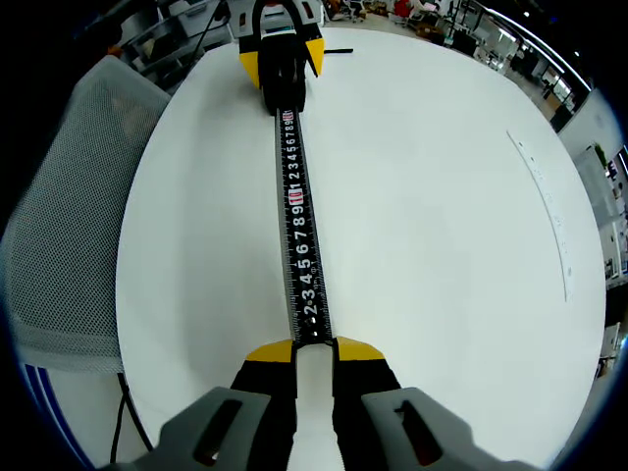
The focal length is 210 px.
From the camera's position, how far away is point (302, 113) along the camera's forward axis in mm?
193

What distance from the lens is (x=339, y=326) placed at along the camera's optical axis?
0.436 ft

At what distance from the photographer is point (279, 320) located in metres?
0.14

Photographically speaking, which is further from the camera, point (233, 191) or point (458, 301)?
point (233, 191)

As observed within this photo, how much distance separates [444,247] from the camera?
147 millimetres

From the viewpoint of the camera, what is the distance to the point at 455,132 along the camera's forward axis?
0.19m

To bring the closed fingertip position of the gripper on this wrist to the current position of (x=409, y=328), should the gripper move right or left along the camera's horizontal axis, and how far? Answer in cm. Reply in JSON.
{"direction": "right", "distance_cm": 6.3}

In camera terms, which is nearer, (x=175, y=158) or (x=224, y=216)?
(x=224, y=216)

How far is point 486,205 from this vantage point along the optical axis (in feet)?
0.52

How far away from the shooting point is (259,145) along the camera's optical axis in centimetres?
18.1

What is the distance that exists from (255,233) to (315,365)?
10.6cm

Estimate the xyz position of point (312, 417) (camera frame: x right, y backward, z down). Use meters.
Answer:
(-0.003, -0.112, 0.127)

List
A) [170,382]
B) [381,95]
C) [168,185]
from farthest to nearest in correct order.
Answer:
[381,95] → [168,185] → [170,382]

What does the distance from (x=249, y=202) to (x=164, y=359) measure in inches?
6.27

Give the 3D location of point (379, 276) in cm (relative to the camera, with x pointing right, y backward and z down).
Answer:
(4.5, -14.2, 2.4)

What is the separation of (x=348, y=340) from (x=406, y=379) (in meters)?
0.07

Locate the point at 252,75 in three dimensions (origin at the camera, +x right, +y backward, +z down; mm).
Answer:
(-69, -163, -182)

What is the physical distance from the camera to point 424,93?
0.21 m

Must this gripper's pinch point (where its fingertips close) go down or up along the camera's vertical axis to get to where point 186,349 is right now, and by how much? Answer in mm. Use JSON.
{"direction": "down", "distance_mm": 24}

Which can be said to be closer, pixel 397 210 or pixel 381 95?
pixel 397 210

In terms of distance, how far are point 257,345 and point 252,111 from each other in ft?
0.78

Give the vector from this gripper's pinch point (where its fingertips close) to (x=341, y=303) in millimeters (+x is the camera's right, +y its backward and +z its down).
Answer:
(13, -12, -20)

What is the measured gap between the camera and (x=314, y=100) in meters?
0.20

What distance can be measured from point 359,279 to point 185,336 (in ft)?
0.47

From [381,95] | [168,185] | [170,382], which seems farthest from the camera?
[381,95]

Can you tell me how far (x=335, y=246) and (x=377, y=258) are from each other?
1.26 inches

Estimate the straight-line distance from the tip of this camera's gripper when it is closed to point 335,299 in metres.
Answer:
0.03
